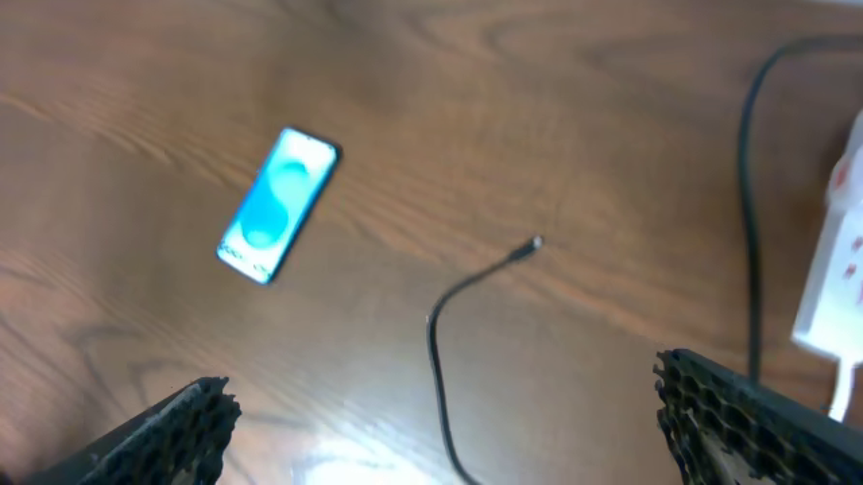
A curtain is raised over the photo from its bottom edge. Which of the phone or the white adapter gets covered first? the white adapter
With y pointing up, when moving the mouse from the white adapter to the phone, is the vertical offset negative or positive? positive
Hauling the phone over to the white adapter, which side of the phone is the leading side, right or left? right
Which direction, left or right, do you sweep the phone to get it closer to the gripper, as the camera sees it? right
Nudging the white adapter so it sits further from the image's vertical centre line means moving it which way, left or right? right
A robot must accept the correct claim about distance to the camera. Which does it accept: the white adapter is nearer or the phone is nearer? the white adapter is nearer
